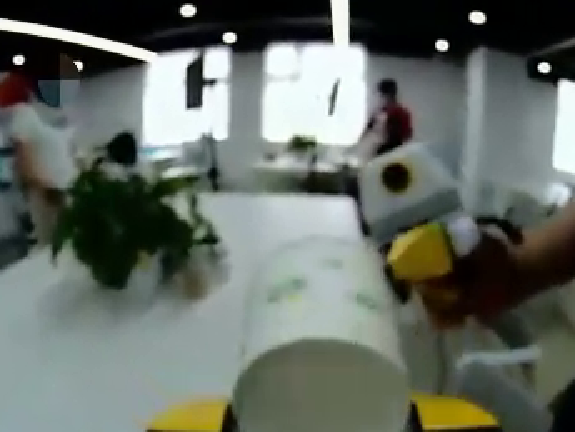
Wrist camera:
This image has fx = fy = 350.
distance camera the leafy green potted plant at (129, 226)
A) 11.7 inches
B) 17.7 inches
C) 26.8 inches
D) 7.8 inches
C)
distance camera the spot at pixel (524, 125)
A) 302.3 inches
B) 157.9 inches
B)
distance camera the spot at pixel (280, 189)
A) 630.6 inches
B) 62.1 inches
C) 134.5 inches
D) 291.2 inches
C)
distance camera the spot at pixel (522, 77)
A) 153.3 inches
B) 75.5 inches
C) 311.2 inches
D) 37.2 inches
A)
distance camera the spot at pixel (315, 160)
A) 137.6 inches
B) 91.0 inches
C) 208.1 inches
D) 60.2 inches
A)
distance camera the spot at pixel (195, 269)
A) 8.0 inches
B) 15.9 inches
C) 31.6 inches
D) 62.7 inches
C)
